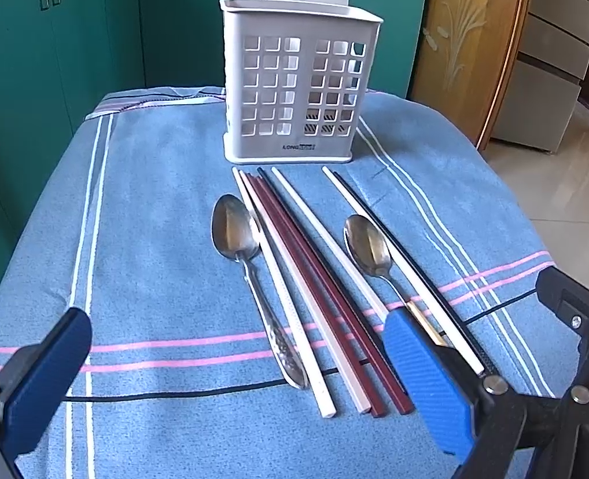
How far back from the surface at (x=168, y=427) is the surface at (x=228, y=327) along the optical axis (millimetres)?
54 millimeters

Guess how far the surface at (x=536, y=190) is from the lens. Give it in millimetres.
1381 millimeters

From this vantage point, how far off is the surface at (x=115, y=154) (millimetres)?
335 millimeters

When you look at this picture and think about how far things are from the camera, which would you say is nearer, the surface at (x=107, y=338) or the surface at (x=133, y=34)?
the surface at (x=107, y=338)

How far back from the lens is the surface at (x=427, y=28) (millimetres)?
1327 millimeters

Estimate, in the real 3D scene, the distance from the surface at (x=228, y=327) to the surface at (x=107, y=338). Give it in millimetres.
80 millimeters

